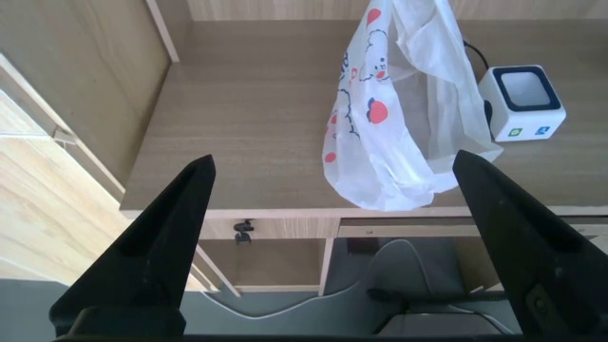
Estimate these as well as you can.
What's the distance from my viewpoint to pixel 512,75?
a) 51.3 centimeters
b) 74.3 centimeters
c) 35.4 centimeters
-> a
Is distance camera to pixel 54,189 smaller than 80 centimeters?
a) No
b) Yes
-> b
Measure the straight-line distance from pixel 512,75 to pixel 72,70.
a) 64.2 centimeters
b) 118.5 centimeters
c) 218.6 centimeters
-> a
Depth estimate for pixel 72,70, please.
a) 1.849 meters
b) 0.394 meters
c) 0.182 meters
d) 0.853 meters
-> b
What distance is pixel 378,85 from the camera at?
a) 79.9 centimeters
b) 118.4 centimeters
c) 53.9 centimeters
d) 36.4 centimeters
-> d
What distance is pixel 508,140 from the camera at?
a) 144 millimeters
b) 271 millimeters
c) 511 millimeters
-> c
